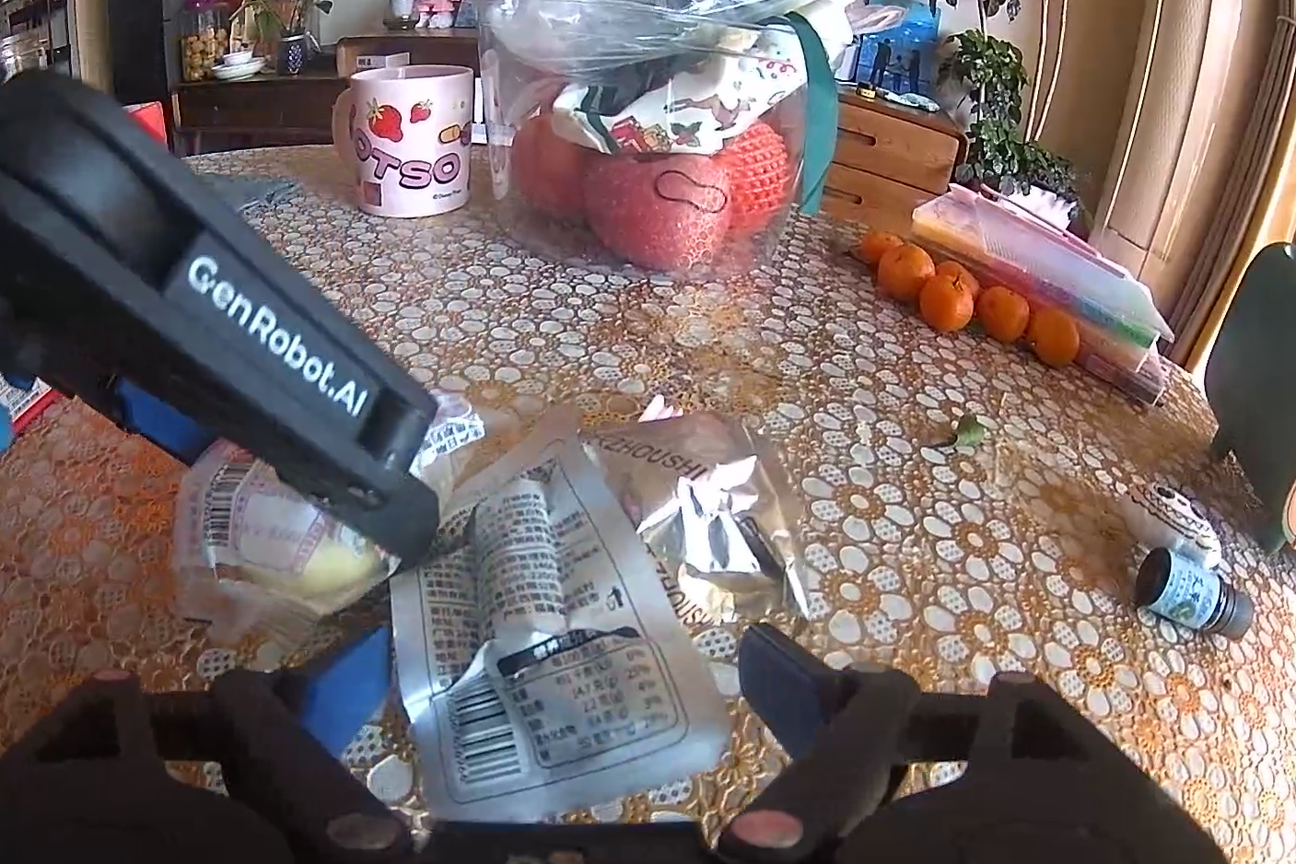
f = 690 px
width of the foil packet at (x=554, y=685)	6.3cm.
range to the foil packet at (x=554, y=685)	13.3cm.
